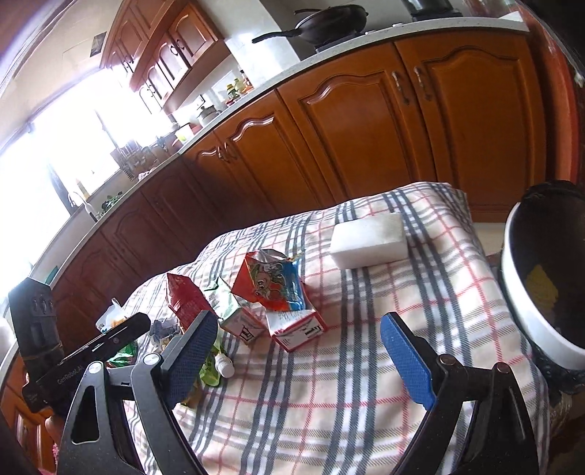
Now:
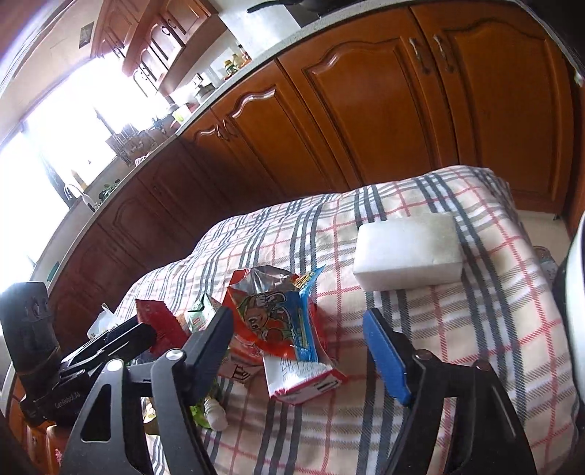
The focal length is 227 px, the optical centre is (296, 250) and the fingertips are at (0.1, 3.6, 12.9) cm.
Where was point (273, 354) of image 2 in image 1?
[273, 310]
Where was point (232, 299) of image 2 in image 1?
[247, 266]
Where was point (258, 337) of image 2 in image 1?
[263, 297]
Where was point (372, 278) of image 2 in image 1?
[343, 258]
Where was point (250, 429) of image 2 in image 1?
[252, 378]
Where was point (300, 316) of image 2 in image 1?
[293, 280]
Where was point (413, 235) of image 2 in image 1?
[372, 227]
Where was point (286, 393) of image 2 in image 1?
[282, 333]
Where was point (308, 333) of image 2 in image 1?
[298, 290]
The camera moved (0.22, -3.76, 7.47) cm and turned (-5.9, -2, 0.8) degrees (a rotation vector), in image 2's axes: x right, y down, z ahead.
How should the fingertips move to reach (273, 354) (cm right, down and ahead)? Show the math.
Same point in image 1: (273, 310)
Lens distortion: too large to triangulate
Depth ~ 14.7 cm
Right of the camera ~ -1.6 cm
Down from the camera ~ 7.3 cm
From the fingertips = (right, down, depth) - fingertips = (-1.6, 7.3, 14.7) - (0.1, 3.6, 12.9) = (-1.7, 3.7, 1.8) cm
Would closing now pinch that exact spot? no
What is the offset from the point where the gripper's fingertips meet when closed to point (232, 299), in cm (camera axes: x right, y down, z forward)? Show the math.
Same point in image 1: (247, 266)
Lens distortion: small
With the camera's turn undone = (247, 266) rotated by (5.9, 2, -0.8) degrees = (255, 243)
Shift in y = 243 - 299 = -56 px
Pixels from centre = 243 - 250 = -7 px
Depth = (focal length * move down - pixels from centre * move ahead) / shift = (227 * (-3.76) - (-7) * 7.47) / (-56) = (-853.52 - (-52.29)) / (-56) = -801.23 / (-56) = 14.3 cm
Right of the camera ~ -4.3 cm
Down from the camera ~ 3.2 cm
From the fingertips = (right, down, depth) - fingertips = (-4.3, 3.2, 14.3) - (0.1, 3.6, 12.9) = (-4.4, -0.4, 1.4) cm
Would closing now pinch that exact spot? maybe
